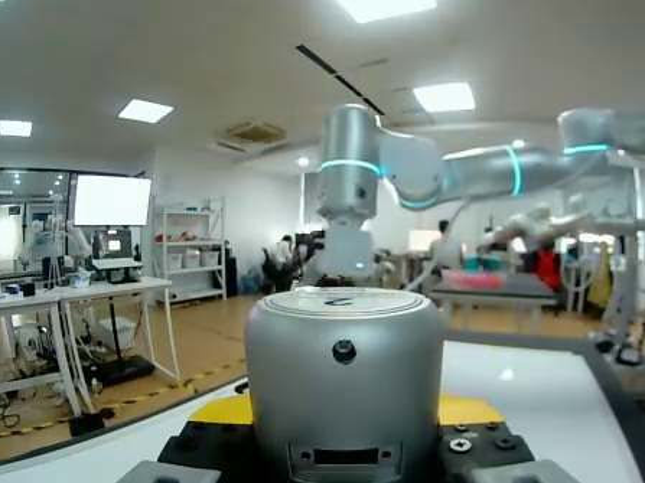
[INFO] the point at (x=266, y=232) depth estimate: 604.1 centimetres
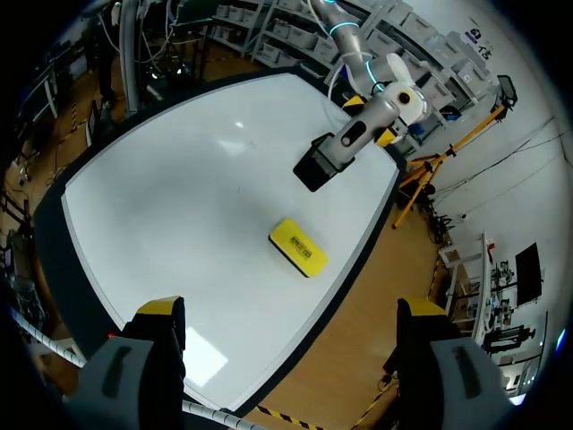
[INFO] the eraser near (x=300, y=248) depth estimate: 32.4 centimetres
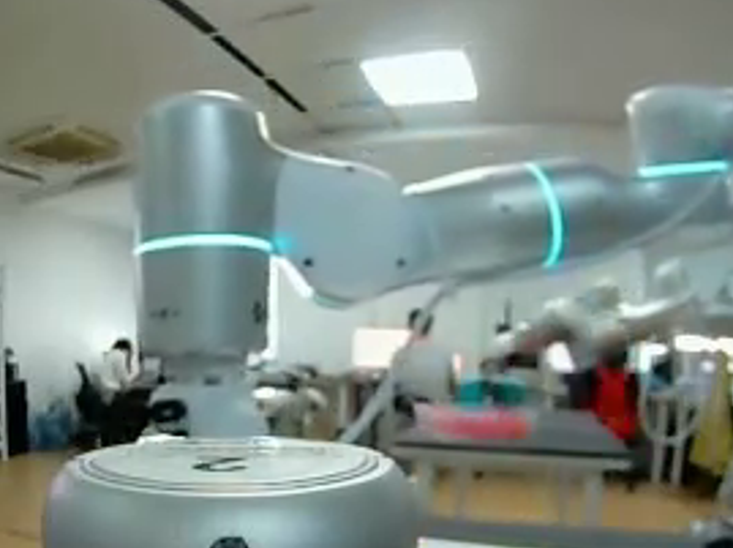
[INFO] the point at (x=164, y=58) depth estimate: 298.5 centimetres
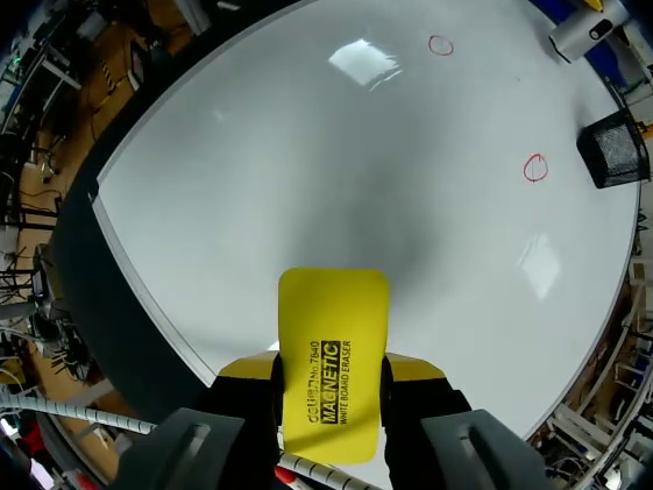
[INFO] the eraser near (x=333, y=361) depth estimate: 8.9 centimetres
